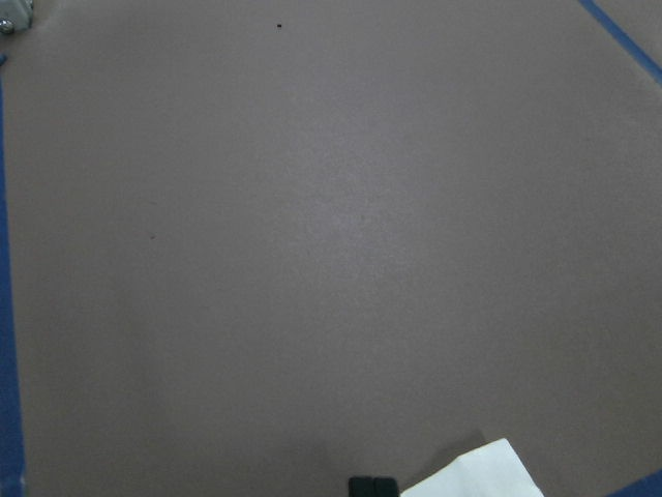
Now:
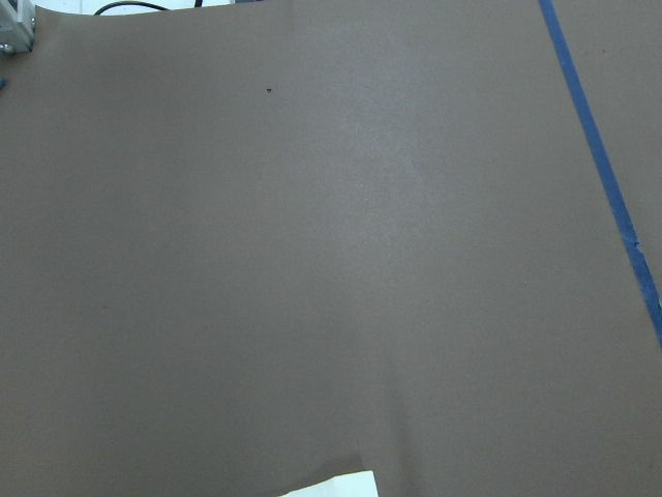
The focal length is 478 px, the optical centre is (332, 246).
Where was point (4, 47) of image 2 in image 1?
[2, 24]
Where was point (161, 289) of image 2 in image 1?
[212, 208]
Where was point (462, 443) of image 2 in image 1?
[587, 294]
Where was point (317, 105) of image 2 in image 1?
[331, 29]
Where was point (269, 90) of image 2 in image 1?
[279, 26]
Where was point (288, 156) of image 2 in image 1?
[314, 73]
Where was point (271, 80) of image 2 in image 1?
[281, 15]
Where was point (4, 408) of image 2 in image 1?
[49, 359]
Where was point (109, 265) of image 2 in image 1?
[148, 196]
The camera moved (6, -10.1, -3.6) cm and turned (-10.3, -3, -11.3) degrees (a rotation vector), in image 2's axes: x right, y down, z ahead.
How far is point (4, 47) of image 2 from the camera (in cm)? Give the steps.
In image 1: (2, 24)
Lens distortion: small
Without the rotation = (2, 24) rotated by (10.3, 3, 11.3) degrees = (63, -147)
Parallax in y = -147 - 47 = -194 px
Pixels from centre = -147 - 246 = -393 px
Depth = (focal length * move down - pixels from centre * move ahead) / parallax = (478 * (-10.1) - (-393) * (-3.6)) / (-194) = (-4827.8 - 1414.8) / (-194) = -6242.6 / (-194) = 32.2 cm
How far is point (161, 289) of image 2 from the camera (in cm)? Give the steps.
In image 1: (212, 208)
Lens distortion: small
Without the rotation = (212, 208) rotated by (10.3, 3, 11.3) degrees = (253, 100)
Parallax in y = 100 - 289 = -189 px
Pixels from centre = 100 - 246 = -146 px
Depth = (focal length * move down - pixels from centre * move ahead) / parallax = (478 * (-10.1) - (-146) * (-3.6)) / (-189) = (-4827.8 - 525.6) / (-189) = -5353.4 / (-189) = 28.3 cm
